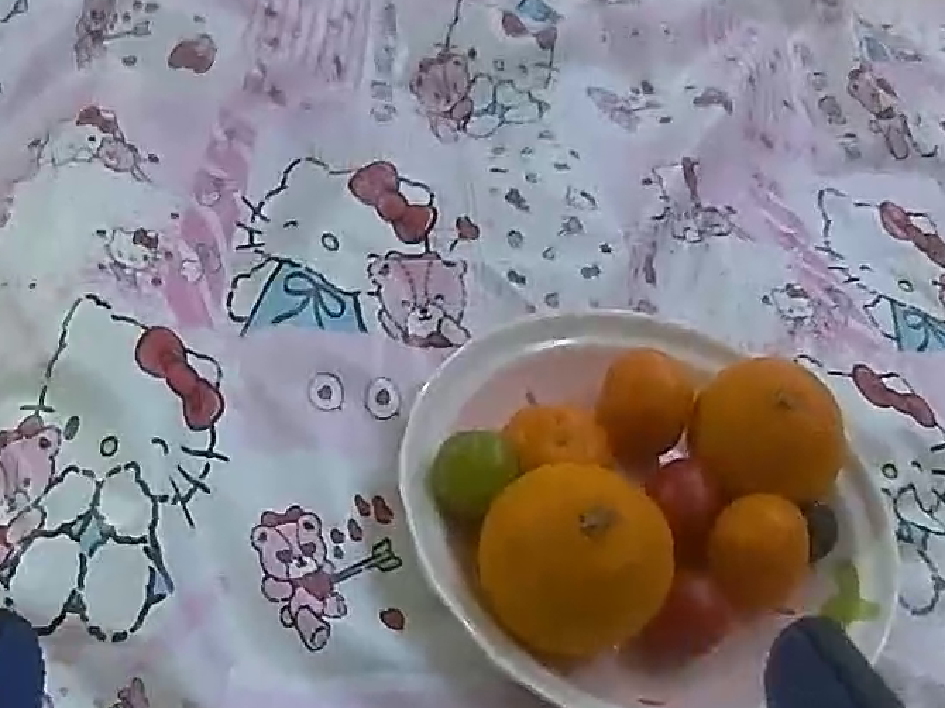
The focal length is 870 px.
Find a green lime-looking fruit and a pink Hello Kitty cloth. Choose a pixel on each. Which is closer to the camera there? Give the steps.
Green lime-looking fruit: at (478, 464), depth: about 29.6 cm
Pink Hello Kitty cloth: at (298, 107), depth: about 48.8 cm
Depths: 29.6 < 48.8
Closer: green lime-looking fruit
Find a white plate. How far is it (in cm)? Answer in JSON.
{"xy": [705, 705], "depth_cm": 26.4}
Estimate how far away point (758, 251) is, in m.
0.442
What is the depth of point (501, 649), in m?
0.253
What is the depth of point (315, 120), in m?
0.480
